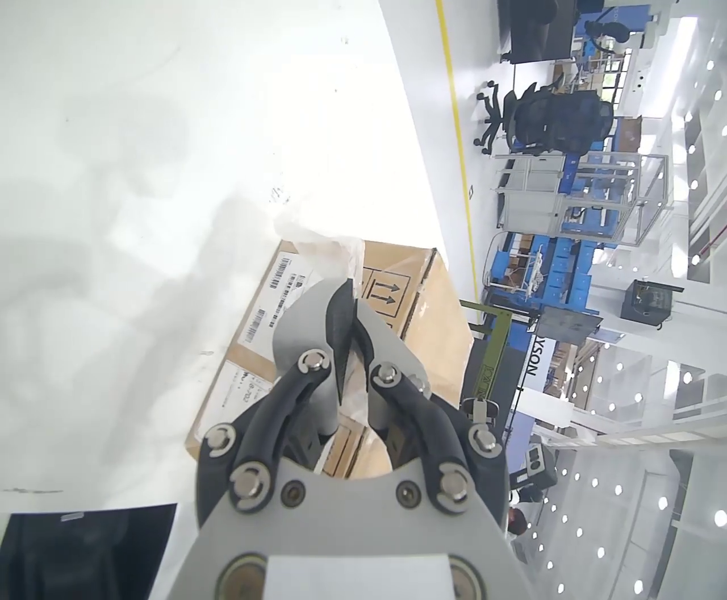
Given pixel (x=462, y=103) and pixel (x=462, y=421), return the one farther from the camera.
Answer: pixel (x=462, y=103)
Out of pixel (x=414, y=29) and pixel (x=418, y=228), which one is the farther away?
Answer: pixel (x=414, y=29)
depth of pixel (x=268, y=70)
(in millimeters) Number only.
Answer: 220
depth of pixel (x=105, y=222)
(in millimeters) Number only.
Answer: 155
Would pixel (x=504, y=23) be more than 1000 mm from the camera in this shot?
Answer: yes
Judging from the image, how far is pixel (x=105, y=222) from pixel (x=504, y=23)? (in millimeters) Number only.
Answer: 4030
dist pixel (x=462, y=421) to pixel (x=268, y=70)? (in millimeters) Number only.
Answer: 291
Estimate the distance that separates pixel (x=414, y=29) and pixel (x=418, y=228). (in millimeters) Number only.
Answer: 1576
